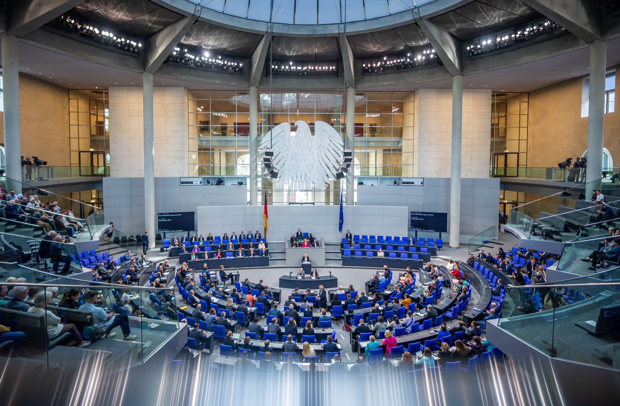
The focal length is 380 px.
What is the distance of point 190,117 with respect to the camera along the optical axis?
24.1m

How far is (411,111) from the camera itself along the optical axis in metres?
24.7

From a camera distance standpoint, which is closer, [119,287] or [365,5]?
[119,287]

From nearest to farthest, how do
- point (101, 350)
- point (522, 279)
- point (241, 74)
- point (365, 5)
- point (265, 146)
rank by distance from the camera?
point (101, 350)
point (522, 279)
point (265, 146)
point (365, 5)
point (241, 74)

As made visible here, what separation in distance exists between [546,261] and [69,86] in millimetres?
27175

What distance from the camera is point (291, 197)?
24406 millimetres

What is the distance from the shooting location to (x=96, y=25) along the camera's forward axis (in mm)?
17656

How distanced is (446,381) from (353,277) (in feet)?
31.9

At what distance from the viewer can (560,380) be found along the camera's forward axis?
513 centimetres

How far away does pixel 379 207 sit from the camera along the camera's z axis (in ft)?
71.6

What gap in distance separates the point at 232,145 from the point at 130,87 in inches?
265

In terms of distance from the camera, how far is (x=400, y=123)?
25.2 meters

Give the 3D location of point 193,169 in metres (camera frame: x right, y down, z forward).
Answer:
(-7.50, -2.16, 24.38)

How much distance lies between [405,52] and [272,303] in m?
16.6

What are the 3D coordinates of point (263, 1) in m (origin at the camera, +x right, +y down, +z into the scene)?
(-2.25, -9.76, 18.41)

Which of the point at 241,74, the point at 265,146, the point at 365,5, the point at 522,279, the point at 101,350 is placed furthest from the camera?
the point at 241,74

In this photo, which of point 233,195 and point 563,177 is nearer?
point 563,177

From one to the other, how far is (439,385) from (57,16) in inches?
697

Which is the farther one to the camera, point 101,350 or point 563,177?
point 563,177

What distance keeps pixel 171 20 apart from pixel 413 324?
16972mm

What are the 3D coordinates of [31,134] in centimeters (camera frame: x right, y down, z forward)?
(-1523, -373, 2072)

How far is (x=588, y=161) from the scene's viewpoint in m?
15.5

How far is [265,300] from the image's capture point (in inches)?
479
